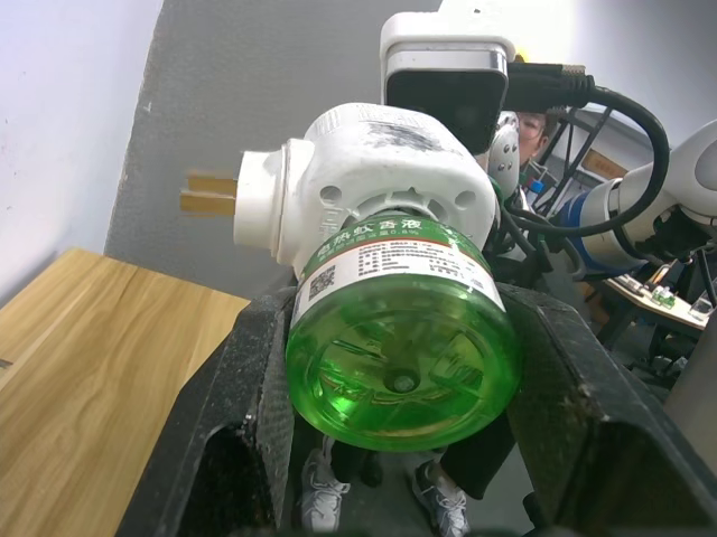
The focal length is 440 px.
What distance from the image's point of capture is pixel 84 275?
526 millimetres

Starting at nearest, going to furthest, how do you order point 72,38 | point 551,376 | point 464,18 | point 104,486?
point 551,376
point 464,18
point 104,486
point 72,38

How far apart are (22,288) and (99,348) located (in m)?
0.130

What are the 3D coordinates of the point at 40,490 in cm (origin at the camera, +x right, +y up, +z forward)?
(-21.8, -15.9, 30.9)

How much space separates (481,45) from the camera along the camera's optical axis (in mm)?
150

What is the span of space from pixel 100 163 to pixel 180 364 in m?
0.327

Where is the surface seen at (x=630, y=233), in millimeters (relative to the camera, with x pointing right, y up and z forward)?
(188, 21, 296)

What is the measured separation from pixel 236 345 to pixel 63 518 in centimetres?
33.0

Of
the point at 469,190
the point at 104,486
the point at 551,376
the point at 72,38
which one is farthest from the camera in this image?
the point at 72,38

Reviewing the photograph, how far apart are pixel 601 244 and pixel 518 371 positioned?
0.937 ft

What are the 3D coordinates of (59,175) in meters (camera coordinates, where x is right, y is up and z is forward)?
(-0.327, 0.100, 0.493)

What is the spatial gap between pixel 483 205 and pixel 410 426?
0.062 metres

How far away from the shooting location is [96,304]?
1.611 feet

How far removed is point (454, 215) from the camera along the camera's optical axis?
0.118 metres

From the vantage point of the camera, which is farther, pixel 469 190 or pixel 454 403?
pixel 469 190

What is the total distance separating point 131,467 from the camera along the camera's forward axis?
0.348 metres

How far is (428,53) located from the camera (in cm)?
15.0

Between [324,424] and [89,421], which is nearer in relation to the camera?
[324,424]

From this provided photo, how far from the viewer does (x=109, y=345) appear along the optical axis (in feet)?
1.467

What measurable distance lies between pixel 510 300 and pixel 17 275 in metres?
0.537

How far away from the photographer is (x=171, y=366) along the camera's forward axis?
1.499 feet

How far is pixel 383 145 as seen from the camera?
11.2cm

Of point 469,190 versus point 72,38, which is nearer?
point 469,190
